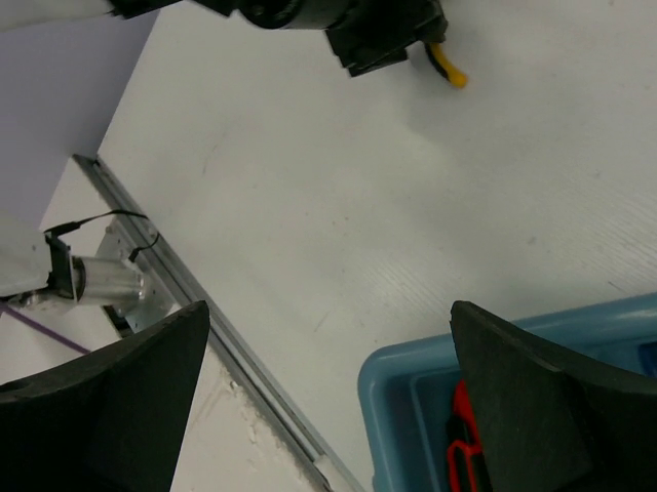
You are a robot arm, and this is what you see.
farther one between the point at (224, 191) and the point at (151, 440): The point at (224, 191)
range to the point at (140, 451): 9.6 centimetres
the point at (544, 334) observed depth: 22.1 centimetres
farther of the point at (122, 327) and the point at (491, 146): The point at (122, 327)
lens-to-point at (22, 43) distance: 56.7 centimetres
